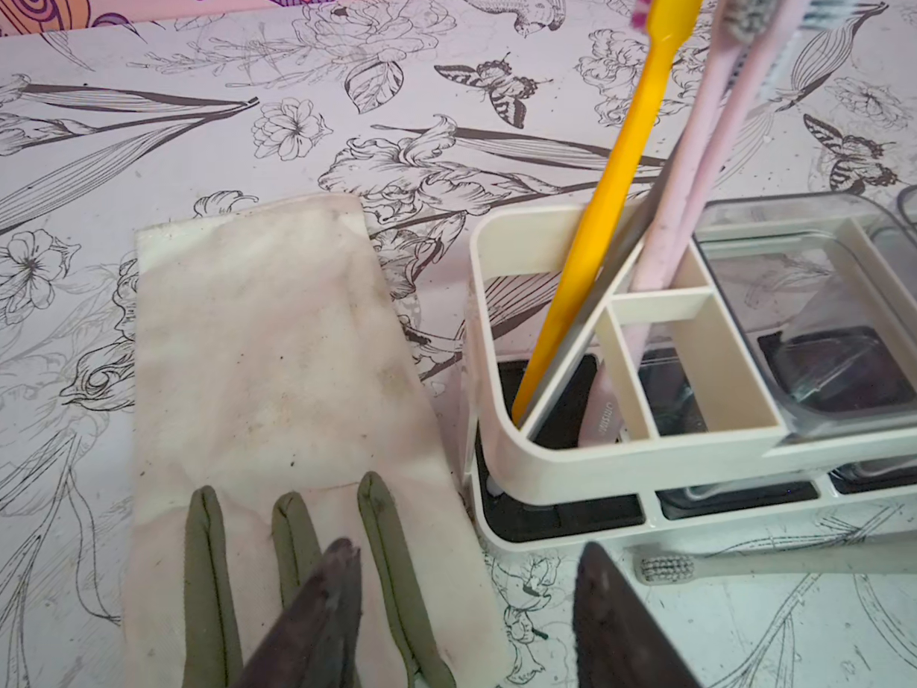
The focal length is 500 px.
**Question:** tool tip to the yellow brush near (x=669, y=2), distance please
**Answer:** About 126 mm.

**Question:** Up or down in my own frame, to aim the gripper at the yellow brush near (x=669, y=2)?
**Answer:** Up.

